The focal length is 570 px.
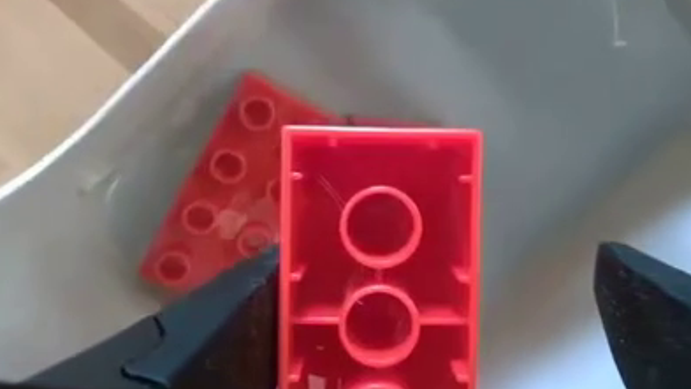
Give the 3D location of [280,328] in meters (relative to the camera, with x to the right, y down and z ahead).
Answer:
(-0.010, 0.021, 0.091)

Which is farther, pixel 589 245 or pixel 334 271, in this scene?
pixel 589 245

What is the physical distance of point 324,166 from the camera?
9.3 cm

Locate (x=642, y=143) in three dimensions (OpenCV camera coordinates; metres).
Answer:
(0.101, -0.017, 0.185)

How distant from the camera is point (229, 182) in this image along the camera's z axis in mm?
157

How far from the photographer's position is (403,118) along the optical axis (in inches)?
7.02

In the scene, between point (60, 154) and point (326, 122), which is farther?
point (326, 122)

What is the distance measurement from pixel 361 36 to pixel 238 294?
10.9 centimetres

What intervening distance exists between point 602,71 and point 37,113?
175 mm

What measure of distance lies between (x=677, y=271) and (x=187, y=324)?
0.074 metres

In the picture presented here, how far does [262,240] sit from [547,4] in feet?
0.371

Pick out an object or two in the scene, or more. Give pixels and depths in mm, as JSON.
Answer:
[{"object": "red block", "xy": [380, 326], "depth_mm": 94}]

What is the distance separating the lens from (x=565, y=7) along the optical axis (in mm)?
172

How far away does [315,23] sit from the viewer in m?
0.169

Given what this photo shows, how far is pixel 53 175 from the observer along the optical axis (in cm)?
12.1

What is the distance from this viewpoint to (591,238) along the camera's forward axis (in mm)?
188

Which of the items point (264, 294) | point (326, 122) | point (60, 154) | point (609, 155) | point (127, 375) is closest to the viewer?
point (127, 375)

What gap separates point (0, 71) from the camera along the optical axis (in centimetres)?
17.0
